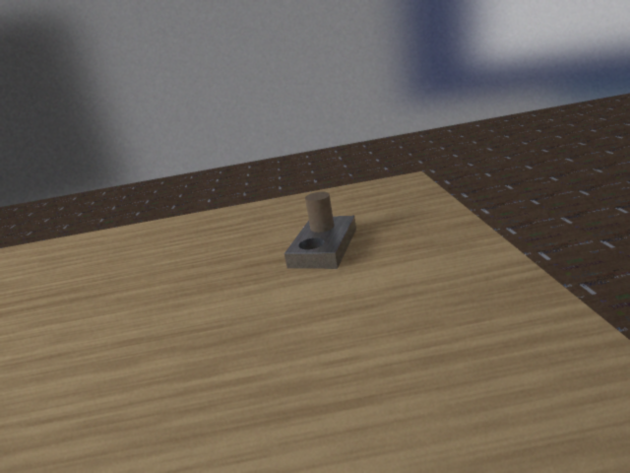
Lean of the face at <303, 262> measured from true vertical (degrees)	0°
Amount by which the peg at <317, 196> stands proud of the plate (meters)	0.03m
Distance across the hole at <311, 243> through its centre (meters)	0.02m
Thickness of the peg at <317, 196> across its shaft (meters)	0.02m
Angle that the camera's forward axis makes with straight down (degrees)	66°
